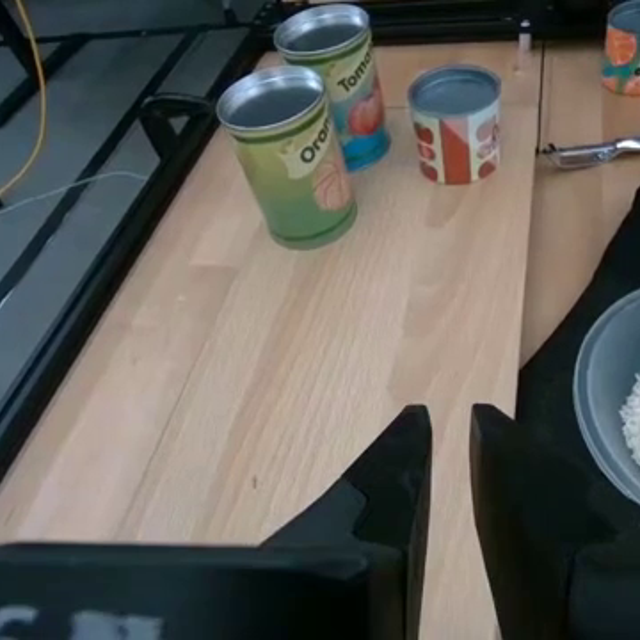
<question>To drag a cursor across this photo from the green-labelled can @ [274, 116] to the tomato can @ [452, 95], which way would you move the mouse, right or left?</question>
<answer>right</answer>
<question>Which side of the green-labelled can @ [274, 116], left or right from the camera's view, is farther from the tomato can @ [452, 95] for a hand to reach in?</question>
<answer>left</answer>
